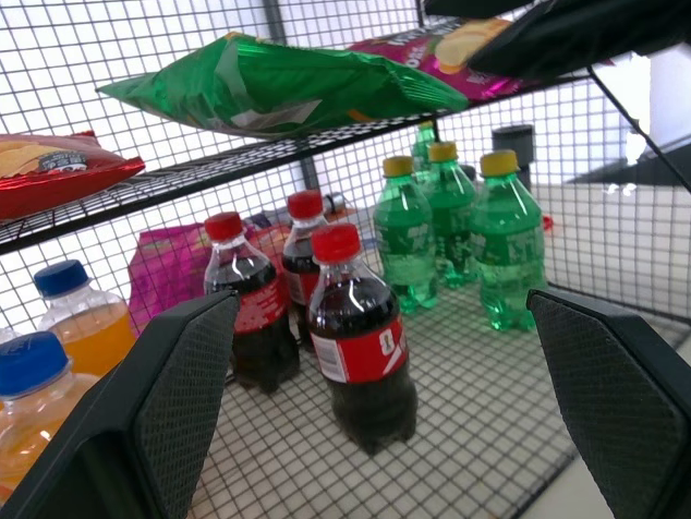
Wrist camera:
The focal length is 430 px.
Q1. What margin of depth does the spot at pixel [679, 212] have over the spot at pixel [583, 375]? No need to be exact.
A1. 48 cm.

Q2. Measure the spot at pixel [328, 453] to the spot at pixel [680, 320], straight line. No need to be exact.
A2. 31 cm.

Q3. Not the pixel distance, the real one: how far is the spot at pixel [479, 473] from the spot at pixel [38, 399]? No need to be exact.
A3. 24 cm.

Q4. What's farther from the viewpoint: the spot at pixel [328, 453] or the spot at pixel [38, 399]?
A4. The spot at pixel [328, 453].

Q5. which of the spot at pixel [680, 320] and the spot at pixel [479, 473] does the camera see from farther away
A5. The spot at pixel [680, 320].

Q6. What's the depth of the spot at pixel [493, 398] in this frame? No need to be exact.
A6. 31 cm.

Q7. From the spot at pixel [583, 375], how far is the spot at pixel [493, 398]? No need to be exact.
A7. 25 cm.

